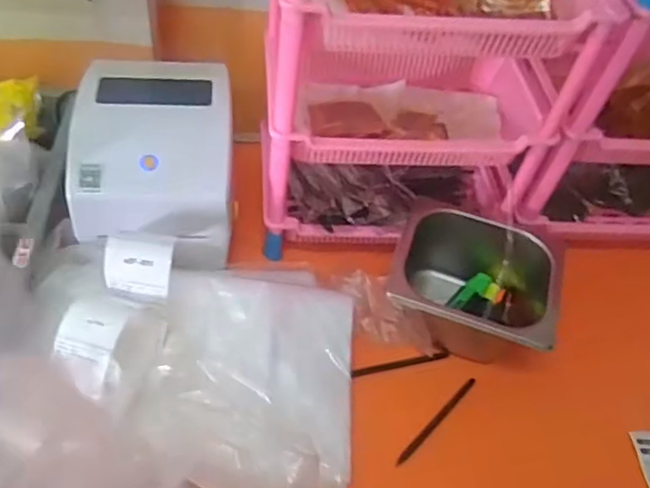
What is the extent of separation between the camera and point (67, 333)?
0.513 metres

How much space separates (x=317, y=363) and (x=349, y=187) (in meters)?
0.242

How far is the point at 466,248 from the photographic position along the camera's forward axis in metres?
0.810

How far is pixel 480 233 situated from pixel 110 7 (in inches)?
23.08

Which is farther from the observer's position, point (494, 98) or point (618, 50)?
point (494, 98)

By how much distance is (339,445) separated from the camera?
1.859ft

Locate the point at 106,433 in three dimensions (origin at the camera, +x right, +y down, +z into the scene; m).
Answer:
(-0.190, 0.165, 0.495)

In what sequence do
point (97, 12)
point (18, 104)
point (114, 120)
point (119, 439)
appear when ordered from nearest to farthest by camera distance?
point (119, 439), point (114, 120), point (18, 104), point (97, 12)

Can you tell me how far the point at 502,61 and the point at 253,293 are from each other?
1.345 ft

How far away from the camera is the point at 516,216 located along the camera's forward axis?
2.504 ft

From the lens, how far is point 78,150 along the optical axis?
611 millimetres

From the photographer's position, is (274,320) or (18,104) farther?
(18,104)

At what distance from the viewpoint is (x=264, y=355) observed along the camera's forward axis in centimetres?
61.7

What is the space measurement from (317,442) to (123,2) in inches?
25.08

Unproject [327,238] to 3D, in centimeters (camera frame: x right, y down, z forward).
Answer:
(0.2, -0.5, 71.8)

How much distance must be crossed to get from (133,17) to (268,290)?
1.482 ft

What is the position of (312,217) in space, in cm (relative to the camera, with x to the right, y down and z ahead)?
(-1.6, -3.2, 72.7)

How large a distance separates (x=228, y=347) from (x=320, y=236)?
0.590 ft

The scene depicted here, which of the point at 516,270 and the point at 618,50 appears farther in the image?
the point at 516,270

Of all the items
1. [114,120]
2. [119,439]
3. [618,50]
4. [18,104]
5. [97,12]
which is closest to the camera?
[119,439]

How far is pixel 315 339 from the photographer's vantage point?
633mm

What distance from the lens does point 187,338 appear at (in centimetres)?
62.0

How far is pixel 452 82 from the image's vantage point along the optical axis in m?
0.819
